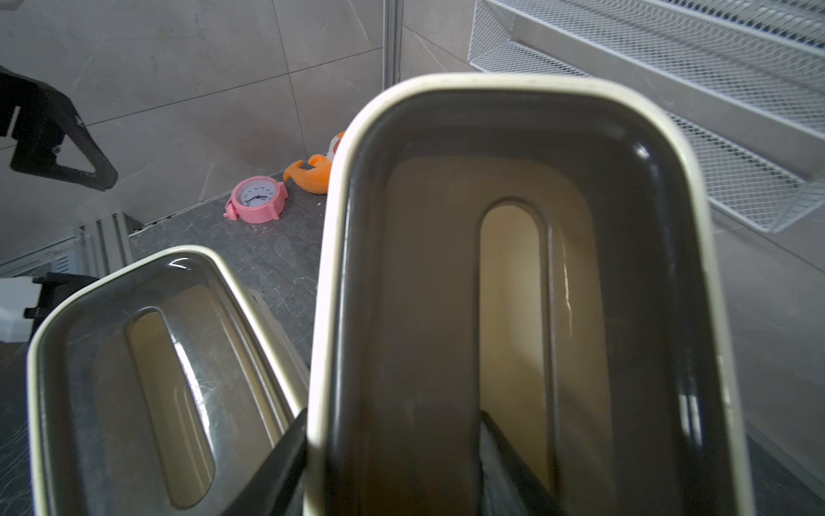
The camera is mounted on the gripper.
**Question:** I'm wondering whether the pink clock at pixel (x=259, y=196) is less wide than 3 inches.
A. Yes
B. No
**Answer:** B.

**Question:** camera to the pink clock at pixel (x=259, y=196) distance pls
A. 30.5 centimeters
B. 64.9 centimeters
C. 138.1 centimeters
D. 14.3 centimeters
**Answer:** B.

